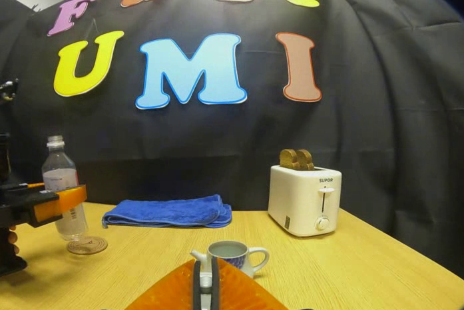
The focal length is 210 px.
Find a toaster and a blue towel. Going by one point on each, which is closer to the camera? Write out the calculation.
Toaster: pixel (306, 198), depth ≈ 41.0 cm
Blue towel: pixel (169, 213), depth ≈ 56.3 cm
Compare the depths: 41.0 < 56.3
Closer to the camera: toaster
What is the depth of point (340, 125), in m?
0.621
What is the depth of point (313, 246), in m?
0.384
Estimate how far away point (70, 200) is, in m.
0.255
